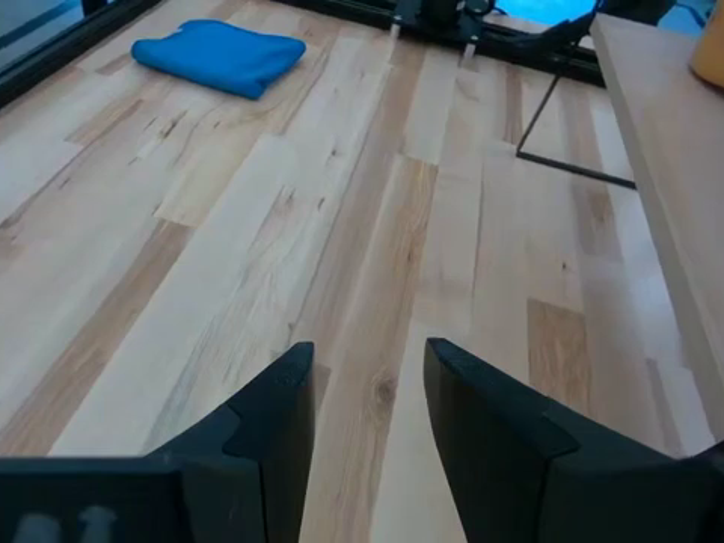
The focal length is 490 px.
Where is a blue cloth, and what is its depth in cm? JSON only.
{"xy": [225, 58], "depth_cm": 54.1}
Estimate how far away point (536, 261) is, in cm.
41.9
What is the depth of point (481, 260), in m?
0.410
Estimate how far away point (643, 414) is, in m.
0.334
